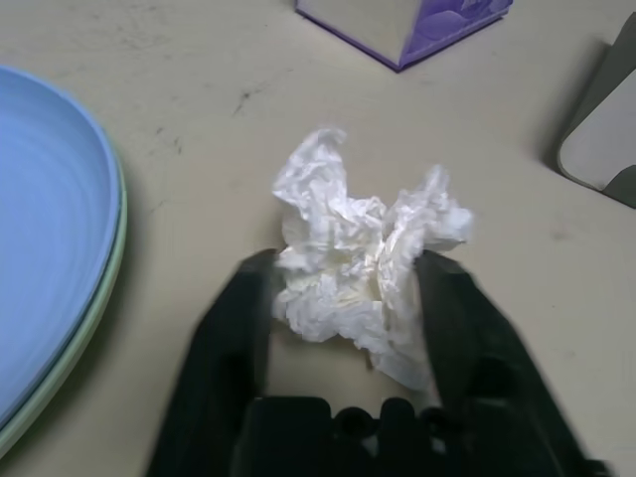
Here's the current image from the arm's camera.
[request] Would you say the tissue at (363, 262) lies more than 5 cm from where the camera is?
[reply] Yes
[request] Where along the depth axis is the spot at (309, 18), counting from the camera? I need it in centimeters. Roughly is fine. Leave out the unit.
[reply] 26
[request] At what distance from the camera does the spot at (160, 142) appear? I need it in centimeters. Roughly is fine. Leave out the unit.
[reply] 19
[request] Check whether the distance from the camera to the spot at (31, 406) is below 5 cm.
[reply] No
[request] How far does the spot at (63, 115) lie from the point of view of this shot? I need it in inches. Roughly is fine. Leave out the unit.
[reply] 6
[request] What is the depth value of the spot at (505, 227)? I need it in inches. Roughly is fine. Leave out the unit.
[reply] 7
